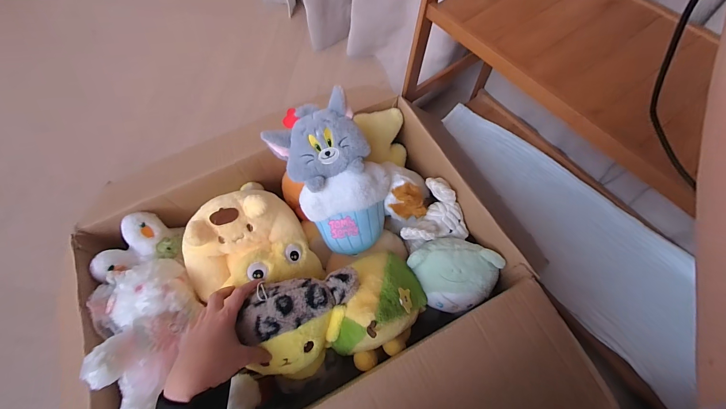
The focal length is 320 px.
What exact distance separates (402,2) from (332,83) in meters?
0.34

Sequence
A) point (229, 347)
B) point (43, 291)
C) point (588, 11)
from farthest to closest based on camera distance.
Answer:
point (43, 291) > point (588, 11) > point (229, 347)

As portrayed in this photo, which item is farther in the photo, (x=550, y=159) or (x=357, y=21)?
(x=357, y=21)

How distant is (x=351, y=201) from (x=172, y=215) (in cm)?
33.4

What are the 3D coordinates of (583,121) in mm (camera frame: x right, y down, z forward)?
(284, -107, 408)

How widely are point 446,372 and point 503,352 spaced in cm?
8.5

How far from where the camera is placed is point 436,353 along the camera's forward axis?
1.385ft

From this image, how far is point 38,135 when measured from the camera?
1199 mm

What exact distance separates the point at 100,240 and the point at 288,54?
831mm

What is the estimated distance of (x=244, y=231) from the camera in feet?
1.68

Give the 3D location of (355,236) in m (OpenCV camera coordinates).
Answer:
(-0.013, 0.053, 0.529)

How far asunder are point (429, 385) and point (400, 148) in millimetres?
442

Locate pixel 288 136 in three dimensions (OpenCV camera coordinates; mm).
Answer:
(-119, -109, 508)

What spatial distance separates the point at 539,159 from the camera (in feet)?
2.57

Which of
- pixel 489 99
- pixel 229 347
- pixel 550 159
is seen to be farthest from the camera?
pixel 489 99

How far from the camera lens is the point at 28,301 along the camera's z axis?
1.02 m

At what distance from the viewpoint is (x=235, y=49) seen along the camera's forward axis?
1114mm

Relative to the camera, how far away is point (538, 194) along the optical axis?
734 millimetres

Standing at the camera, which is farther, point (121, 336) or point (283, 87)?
point (283, 87)

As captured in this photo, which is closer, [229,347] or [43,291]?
[229,347]

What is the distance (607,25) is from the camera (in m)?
0.48

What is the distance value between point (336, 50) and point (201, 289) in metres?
0.87

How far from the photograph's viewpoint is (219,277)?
1.758 ft
